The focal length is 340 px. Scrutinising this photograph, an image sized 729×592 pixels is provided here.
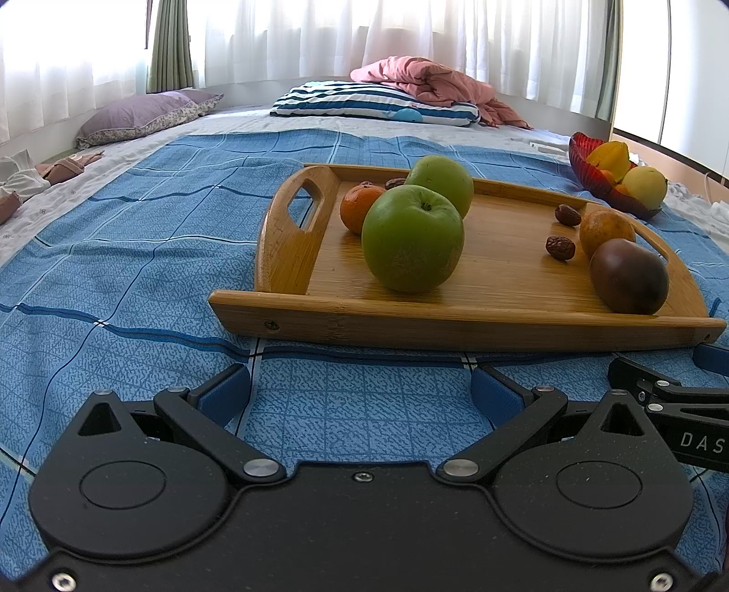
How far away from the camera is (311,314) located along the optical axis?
5.96 inches

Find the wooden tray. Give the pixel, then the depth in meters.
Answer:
(454, 319), 0.150 meters

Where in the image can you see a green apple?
[413,239]

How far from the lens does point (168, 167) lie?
406 millimetres

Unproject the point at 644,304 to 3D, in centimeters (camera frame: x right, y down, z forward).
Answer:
(18.2, 1.1, 16.4)

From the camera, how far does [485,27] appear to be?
1176 millimetres

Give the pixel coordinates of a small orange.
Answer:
[359,207]

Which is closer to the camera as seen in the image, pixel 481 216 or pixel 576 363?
pixel 576 363

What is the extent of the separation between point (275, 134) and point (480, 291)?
1.598 feet

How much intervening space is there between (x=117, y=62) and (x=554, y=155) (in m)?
1.626

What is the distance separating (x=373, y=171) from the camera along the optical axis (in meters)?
0.349

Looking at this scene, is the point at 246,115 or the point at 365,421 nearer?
the point at 365,421

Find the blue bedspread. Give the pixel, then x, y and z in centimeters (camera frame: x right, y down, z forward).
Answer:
[113,283], at (-17.5, -0.2, 19.1)

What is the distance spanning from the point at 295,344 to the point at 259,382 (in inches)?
1.12

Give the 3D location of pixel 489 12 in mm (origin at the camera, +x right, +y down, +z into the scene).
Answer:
(599, -1303, 1138)

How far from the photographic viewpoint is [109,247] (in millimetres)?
221

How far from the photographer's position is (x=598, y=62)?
1.191m

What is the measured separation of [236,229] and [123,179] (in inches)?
10.68

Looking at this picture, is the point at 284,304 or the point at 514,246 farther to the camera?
the point at 514,246

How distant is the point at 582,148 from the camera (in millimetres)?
492

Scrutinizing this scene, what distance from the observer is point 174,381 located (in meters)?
0.132
